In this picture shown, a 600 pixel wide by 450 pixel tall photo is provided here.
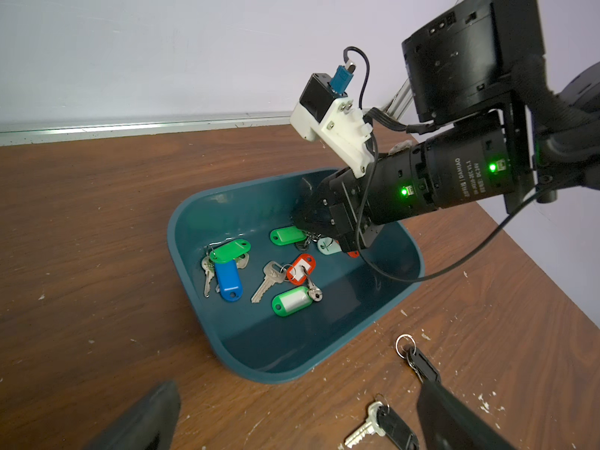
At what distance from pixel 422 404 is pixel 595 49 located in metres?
0.70

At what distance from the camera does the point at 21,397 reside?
0.518 feet

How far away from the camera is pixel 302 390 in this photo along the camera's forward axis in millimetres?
225

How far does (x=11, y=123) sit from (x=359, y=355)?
45.1cm

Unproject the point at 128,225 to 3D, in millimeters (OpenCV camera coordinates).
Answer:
(-178, 1, 258)

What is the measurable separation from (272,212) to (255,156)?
0.400 feet

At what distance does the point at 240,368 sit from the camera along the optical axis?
0.16 m

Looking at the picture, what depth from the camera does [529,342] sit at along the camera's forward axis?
0.39 meters

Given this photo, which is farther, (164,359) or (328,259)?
(328,259)

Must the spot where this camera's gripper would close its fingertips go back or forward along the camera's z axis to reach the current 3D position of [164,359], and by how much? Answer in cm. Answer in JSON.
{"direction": "forward", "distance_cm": 10.8}

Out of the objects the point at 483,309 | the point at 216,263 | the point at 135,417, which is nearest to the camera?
the point at 135,417

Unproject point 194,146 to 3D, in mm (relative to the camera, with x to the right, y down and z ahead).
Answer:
(-149, -102, 359)

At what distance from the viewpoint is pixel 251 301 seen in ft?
0.84

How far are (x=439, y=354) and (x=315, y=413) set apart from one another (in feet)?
0.59

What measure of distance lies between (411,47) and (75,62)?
342 millimetres

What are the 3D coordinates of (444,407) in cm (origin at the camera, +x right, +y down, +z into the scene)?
(4.5, 5.3, 7.6)

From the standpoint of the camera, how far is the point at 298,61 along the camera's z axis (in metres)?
0.44

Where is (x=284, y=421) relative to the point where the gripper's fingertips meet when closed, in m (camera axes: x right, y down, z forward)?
(-0.011, 0.100, 0.114)

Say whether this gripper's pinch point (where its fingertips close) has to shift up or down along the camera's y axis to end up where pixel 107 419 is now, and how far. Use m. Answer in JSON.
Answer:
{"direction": "down", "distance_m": 0.072}

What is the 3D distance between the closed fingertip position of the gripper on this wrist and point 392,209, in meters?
0.17

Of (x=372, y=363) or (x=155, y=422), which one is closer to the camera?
(x=155, y=422)

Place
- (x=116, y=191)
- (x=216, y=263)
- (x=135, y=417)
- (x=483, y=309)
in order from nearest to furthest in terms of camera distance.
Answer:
(x=135, y=417) < (x=216, y=263) < (x=116, y=191) < (x=483, y=309)

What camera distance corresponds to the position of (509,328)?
385 mm

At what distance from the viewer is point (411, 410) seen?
0.25 m

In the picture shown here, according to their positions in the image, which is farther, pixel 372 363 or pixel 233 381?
pixel 372 363

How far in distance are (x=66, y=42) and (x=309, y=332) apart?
14.86 inches

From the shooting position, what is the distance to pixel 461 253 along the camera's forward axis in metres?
0.45
